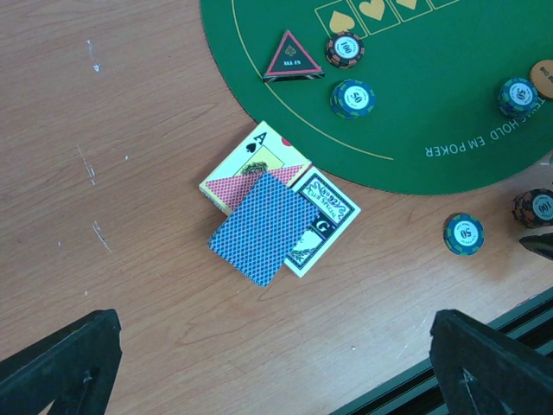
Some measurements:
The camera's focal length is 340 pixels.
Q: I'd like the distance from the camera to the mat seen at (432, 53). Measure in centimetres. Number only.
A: 38.9
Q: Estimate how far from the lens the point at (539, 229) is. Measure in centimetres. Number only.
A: 35.9
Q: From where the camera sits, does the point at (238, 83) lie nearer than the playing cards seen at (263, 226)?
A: no
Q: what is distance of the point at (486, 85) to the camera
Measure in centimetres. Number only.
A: 38.6
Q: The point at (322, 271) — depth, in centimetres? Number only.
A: 33.4
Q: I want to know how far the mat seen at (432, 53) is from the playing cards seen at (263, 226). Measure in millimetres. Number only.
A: 289
